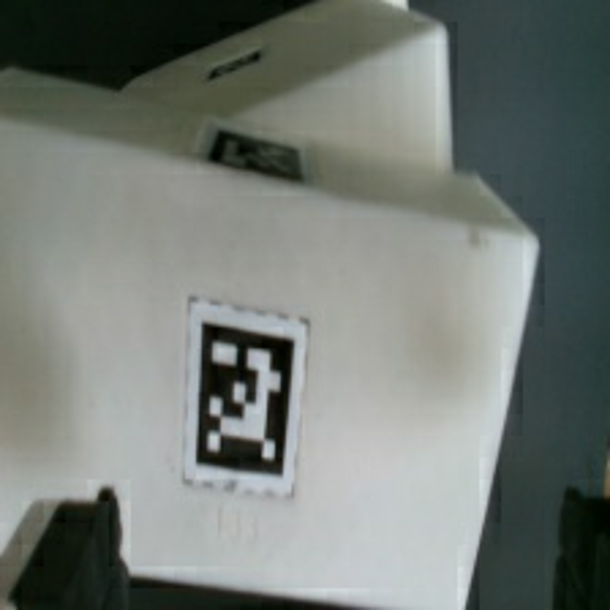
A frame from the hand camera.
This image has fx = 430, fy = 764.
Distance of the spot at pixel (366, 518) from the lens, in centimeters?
About 10.3 centimeters from the camera.
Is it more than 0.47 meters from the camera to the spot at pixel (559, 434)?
nope
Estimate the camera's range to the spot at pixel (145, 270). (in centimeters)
The depth is 8.3 centimeters.
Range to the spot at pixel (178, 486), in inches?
The depth is 3.8 inches.
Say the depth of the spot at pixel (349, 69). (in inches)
That's 4.4 inches.
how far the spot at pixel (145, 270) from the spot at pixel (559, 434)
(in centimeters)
About 31.9 centimeters.
